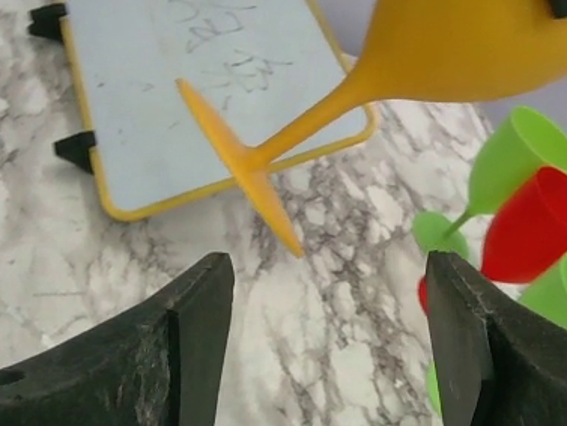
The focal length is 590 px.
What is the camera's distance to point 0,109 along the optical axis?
48.0 centimetres

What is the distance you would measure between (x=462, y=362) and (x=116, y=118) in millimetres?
413

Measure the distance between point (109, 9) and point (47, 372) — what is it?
19.99 inches

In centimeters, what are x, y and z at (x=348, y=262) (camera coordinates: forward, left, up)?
(54.7, -6.1, -4.6)

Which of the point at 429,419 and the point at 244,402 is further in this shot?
the point at 429,419

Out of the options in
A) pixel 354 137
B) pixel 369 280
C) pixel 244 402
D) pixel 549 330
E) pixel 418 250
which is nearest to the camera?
pixel 549 330

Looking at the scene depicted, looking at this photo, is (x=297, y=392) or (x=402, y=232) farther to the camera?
(x=402, y=232)

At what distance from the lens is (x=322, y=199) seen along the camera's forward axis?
584 mm

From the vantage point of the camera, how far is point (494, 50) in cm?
18.0

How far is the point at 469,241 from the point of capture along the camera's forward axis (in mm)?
654

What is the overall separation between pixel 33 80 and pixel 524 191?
41.7 centimetres

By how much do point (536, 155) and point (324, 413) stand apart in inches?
10.88

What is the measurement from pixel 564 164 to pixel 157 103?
36.7 centimetres

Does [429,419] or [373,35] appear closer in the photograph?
[373,35]

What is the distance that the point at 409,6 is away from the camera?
18.7 centimetres

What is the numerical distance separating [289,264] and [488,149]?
213 millimetres

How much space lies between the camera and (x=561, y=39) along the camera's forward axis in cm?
17.7

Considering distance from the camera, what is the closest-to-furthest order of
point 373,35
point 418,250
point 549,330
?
point 549,330 < point 373,35 < point 418,250

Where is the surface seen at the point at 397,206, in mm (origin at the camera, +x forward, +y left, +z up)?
(633, -124, 7)

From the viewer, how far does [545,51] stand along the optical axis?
0.179 meters

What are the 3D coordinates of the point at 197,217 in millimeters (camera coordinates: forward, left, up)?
(502, 69, -3)

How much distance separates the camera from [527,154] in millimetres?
495

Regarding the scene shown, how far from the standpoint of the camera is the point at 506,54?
0.180 metres
